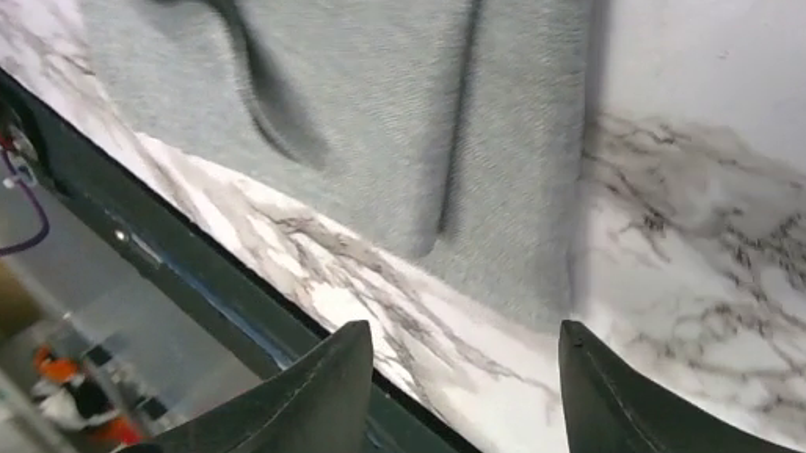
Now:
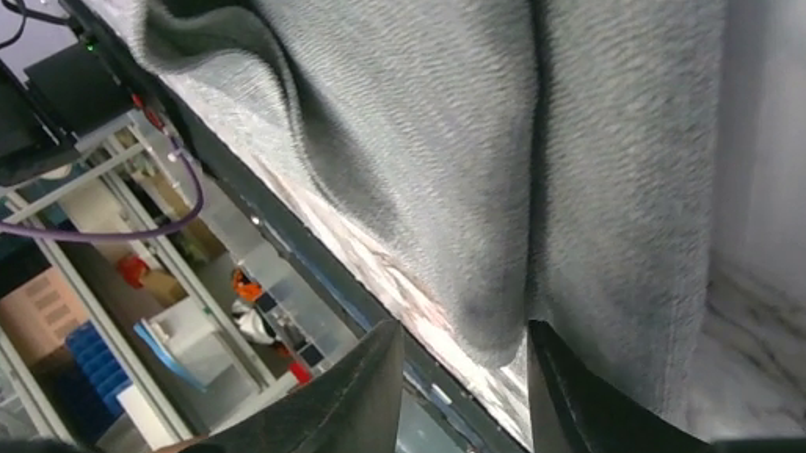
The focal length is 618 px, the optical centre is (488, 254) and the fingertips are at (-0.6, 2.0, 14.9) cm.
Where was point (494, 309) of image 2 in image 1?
[425, 193]
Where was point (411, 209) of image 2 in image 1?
[345, 137]
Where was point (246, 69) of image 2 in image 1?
[204, 21]
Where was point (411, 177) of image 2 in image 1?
[357, 95]
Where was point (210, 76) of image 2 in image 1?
[169, 24]
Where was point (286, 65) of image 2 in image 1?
[236, 22]
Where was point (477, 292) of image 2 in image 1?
[413, 176]
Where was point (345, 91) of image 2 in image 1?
[297, 37]
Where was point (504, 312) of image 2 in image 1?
[432, 195]
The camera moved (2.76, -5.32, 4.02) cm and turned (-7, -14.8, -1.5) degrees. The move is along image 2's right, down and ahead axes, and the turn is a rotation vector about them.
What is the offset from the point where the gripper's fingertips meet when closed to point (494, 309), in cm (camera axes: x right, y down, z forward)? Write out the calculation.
Same point in image 1: (425, 193)
Lens distortion: small
Without the rotation = (425, 193) rotated by (7, 14.8, 1.5) degrees = (589, 115)
Shift in y = 115 − 309 = -194 px
Pixels from centre = 115 − 254 = -139 px
Depth = (focal length × move down − pixels from centre × move ahead) / shift = (618 × (-5.32) − (-139) × 4.02) / (-194) = (-3287.76 − (-558.78)) / (-194) = -2728.98 / (-194) = 14.1 cm
Right of the camera = (x − centre x) × depth / focal length = (494 − 488) × 14.1 / 618 = 0.1 cm
Down from the camera = (y − centre y) × depth / focal length = (309 − 254) × 14.1 / 618 = 1.3 cm
Offset = (right, down, depth) − fingertips = (0.1, 1.3, 14.1) − (-0.6, 2.0, 14.9) = (0.7, -0.7, -0.8) cm
Between the fingers? maybe
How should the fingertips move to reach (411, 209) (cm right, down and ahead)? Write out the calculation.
Same point in image 1: (345, 137)
Lens distortion: small
Without the rotation = (345, 137) rotated by (7, 14.8, 1.5) degrees = (510, 59)
Shift in y = 59 − 209 = -150 px
Pixels from centre = 59 − 254 = -195 px
Depth = (focal length × move down − pixels from centre × move ahead) / shift = (618 × (-5.32) − (-195) × 4.02) / (-150) = (-3287.76 − (-783.9)) / (-150) = -2503.86 / (-150) = 16.7 cm
Right of the camera = (x − centre x) × depth / focal length = (411 − 488) × 16.7 / 618 = -2.1 cm
Down from the camera = (y − centre y) × depth / focal length = (209 − 254) × 16.7 / 618 = -1.2 cm
Offset = (right, down, depth) − fingertips = (-2.1, -1.2, 16.7) − (-0.6, 2.0, 14.9) = (-1.5, -3.2, 1.8) cm
Between the fingers? no
